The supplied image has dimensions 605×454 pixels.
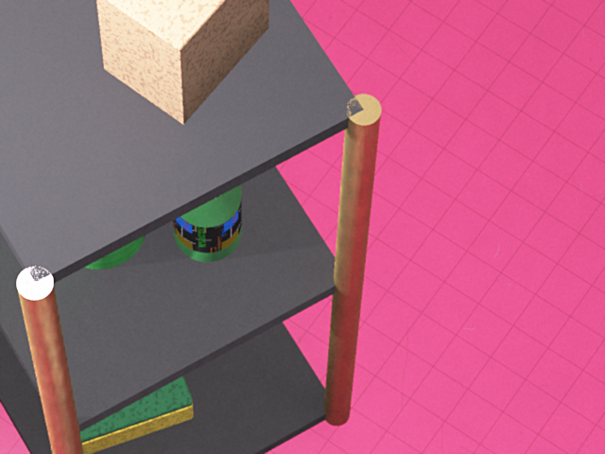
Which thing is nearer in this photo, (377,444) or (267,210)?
(267,210)

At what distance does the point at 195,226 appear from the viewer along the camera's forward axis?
5.385ft

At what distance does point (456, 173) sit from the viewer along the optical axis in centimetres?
200.6

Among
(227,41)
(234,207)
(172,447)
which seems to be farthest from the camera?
(172,447)

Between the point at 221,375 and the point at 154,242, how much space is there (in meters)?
0.25

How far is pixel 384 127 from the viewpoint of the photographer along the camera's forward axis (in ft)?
6.63

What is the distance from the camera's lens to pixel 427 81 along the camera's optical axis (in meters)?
2.04

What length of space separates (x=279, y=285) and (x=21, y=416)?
0.31 meters

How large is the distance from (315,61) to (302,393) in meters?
0.49

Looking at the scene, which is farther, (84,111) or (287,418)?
(287,418)

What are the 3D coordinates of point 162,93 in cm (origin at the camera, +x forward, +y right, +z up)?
(144.2, -7.9, 7.5)

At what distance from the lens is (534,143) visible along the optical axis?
2.02 metres

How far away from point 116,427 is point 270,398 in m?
0.12

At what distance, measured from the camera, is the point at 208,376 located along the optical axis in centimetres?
191.9

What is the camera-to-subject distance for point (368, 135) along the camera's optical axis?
1474 mm

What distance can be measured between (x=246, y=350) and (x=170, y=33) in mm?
582

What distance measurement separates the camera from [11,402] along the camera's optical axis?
1.91 meters

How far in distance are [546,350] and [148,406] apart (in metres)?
0.31

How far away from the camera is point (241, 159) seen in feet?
4.76

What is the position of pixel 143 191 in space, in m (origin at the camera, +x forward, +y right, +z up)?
(1.441, -0.089, 0.020)

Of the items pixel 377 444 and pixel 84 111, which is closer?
pixel 84 111

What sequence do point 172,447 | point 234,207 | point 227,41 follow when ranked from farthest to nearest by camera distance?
point 172,447
point 234,207
point 227,41

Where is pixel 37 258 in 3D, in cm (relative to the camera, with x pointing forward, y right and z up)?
(142.4, -14.6, -1.7)
